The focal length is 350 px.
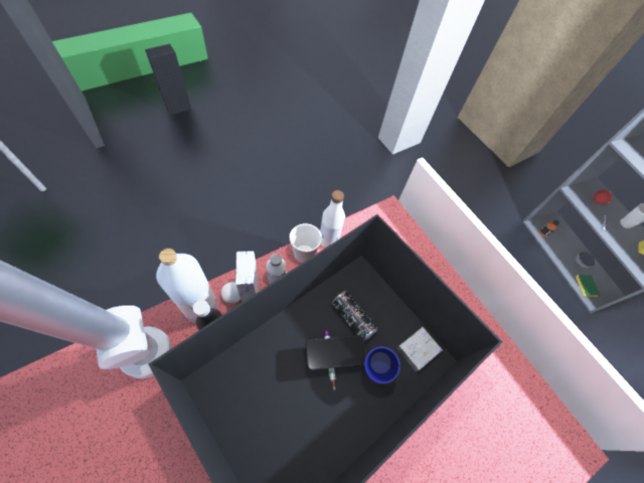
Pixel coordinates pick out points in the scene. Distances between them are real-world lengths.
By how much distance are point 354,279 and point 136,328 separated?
0.57m

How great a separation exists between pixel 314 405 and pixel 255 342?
8.44 inches

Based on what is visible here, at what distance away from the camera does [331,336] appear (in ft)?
3.08

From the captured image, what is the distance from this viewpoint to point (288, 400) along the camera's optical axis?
85.3 cm

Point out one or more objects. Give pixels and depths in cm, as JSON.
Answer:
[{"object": "box", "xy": [247, 275], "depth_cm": 82.4}, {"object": "phone", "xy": [335, 352], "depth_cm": 87.2}, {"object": "cup", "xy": [382, 364], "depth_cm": 89.0}]

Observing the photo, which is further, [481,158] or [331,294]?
[481,158]

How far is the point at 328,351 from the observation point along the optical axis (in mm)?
871

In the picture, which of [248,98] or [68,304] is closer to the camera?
[68,304]

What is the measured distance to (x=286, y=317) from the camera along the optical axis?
954 millimetres

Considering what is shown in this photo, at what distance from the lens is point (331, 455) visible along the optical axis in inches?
31.70

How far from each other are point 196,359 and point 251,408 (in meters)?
0.17

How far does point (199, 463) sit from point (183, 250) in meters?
1.15

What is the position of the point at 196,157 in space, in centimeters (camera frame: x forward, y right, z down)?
(204.7, -73.1, -49.0)

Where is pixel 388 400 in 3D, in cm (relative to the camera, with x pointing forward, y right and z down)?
(87.3, 16.6, 39.7)

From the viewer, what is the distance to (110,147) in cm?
202.8

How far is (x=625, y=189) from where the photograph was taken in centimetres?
222.1

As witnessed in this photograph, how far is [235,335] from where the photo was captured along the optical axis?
86.4 centimetres

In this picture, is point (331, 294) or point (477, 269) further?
point (477, 269)
